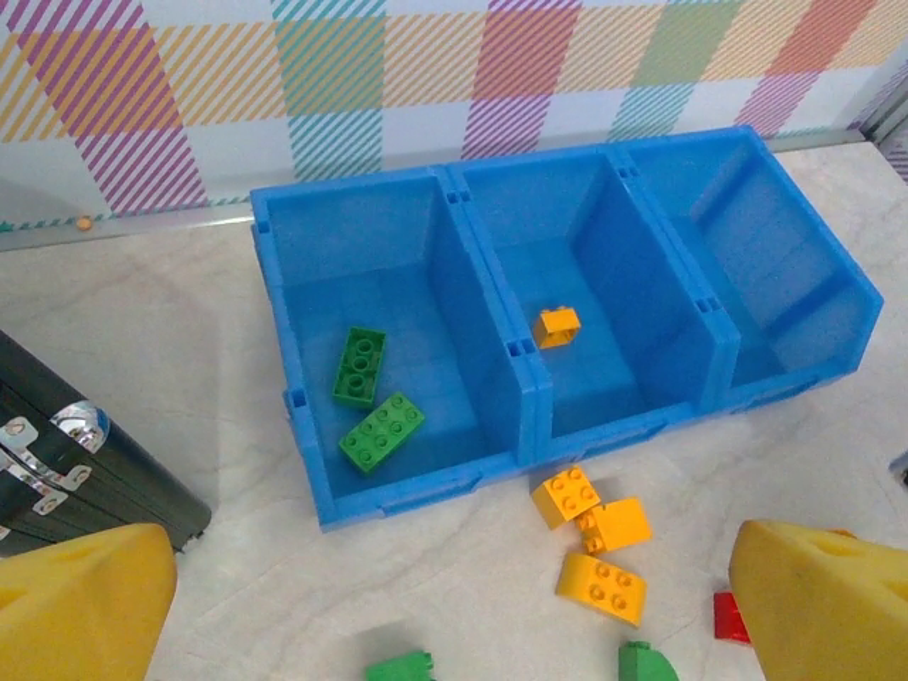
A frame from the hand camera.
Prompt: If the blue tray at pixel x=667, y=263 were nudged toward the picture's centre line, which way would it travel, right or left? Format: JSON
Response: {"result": "left"}

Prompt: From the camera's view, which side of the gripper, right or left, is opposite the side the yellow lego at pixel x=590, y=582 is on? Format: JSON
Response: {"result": "left"}

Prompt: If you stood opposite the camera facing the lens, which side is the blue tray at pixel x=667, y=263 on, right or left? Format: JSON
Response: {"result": "left"}

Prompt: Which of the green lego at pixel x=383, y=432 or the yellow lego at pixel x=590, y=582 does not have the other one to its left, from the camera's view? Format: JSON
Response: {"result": "the green lego"}

